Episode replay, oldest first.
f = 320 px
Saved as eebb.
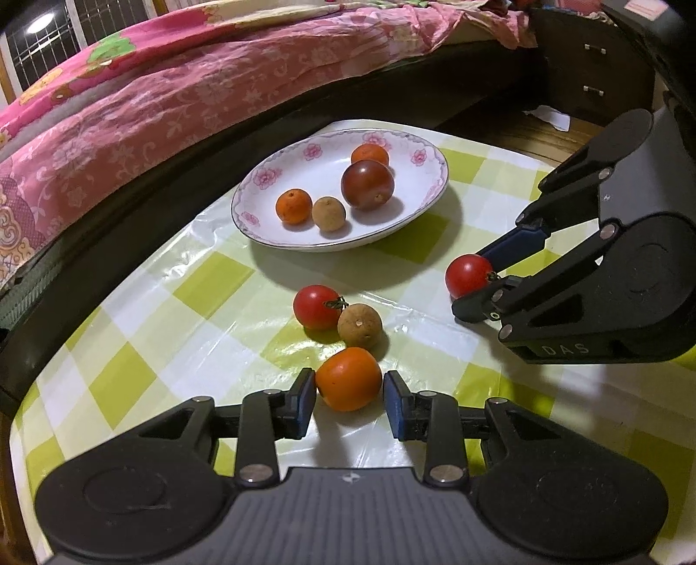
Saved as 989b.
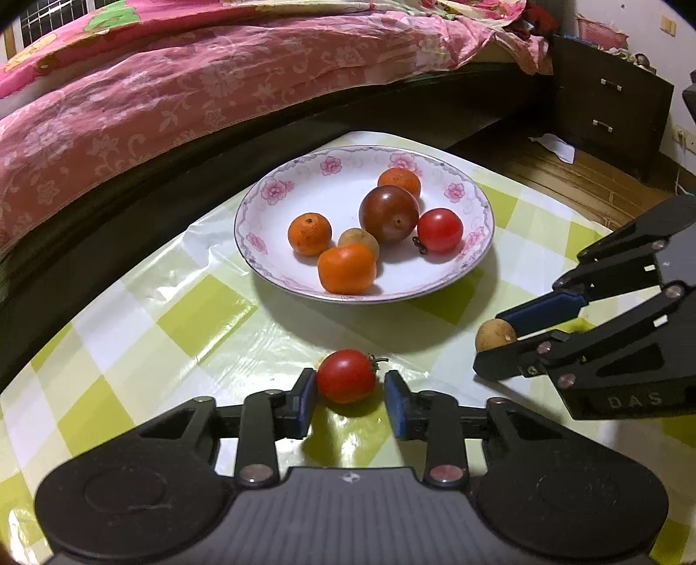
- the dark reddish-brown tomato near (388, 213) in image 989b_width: 3.9 centimetres
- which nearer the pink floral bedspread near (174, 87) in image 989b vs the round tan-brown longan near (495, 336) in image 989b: the round tan-brown longan
